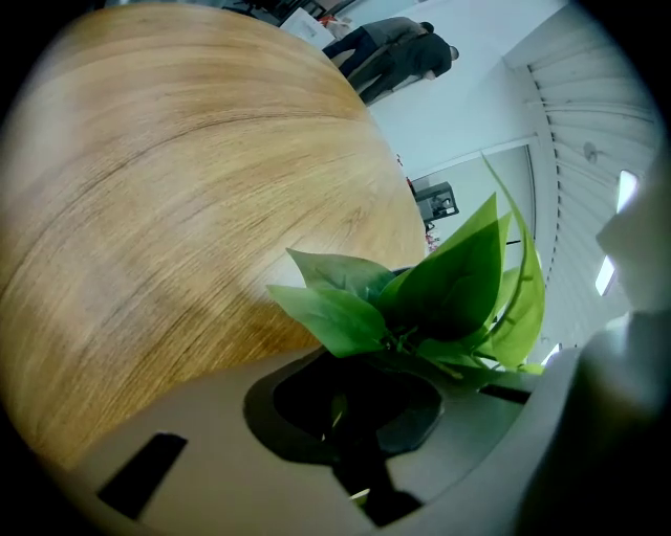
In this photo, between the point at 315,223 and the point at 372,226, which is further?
the point at 372,226

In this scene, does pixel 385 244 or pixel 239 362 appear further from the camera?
pixel 385 244

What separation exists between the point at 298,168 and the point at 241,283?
138mm

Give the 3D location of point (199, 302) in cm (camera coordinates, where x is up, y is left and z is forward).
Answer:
(-2.2, 8.4, 7.9)

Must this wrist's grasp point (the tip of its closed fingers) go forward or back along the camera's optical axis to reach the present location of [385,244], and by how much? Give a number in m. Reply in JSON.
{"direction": "forward", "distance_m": 0.189}

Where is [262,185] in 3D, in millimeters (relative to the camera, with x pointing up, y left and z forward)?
(72, 65, 123)

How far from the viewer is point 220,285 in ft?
0.296

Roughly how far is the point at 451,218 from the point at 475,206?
489mm

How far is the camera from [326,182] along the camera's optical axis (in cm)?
19.2

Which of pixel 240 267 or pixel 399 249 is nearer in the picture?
pixel 240 267

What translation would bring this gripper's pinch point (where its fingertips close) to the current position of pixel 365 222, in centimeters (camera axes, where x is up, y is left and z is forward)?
(12.6, -3.9, 14.1)

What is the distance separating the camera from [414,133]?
1.779 m

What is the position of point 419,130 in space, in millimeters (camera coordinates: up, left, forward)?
(1996, -1212, 1717)

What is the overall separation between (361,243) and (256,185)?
15.6 centimetres

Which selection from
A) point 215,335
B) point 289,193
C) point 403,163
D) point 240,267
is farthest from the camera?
point 403,163

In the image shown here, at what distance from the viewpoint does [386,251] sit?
0.969 ft

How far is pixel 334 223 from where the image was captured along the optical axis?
7.51 inches

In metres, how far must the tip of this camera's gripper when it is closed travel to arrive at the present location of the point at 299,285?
0.062

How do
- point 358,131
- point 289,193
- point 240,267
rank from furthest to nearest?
1. point 358,131
2. point 289,193
3. point 240,267

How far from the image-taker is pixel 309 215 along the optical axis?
16.1 centimetres

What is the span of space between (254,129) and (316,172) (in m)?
0.087

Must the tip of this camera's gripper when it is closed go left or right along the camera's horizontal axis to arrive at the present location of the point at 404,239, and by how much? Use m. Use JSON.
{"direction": "right", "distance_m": 0.175}

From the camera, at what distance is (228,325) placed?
3.49 inches

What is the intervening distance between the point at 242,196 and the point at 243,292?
76 mm

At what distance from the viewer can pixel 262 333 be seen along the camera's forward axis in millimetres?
105

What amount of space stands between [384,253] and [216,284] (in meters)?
0.261

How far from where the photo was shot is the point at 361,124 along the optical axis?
1.201 feet
